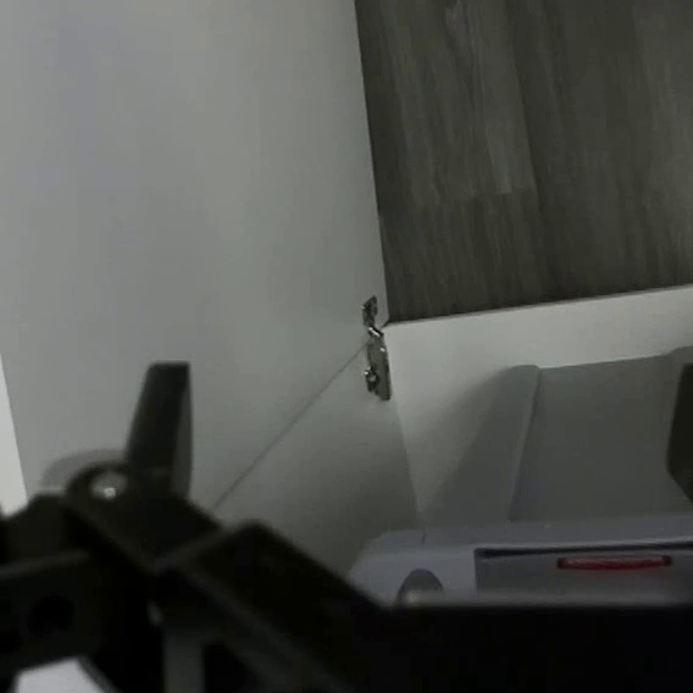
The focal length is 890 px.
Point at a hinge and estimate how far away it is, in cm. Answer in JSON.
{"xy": [376, 375], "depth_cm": 102.6}
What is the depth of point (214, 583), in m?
0.089
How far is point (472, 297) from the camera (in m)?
1.194
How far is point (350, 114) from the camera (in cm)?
101.6
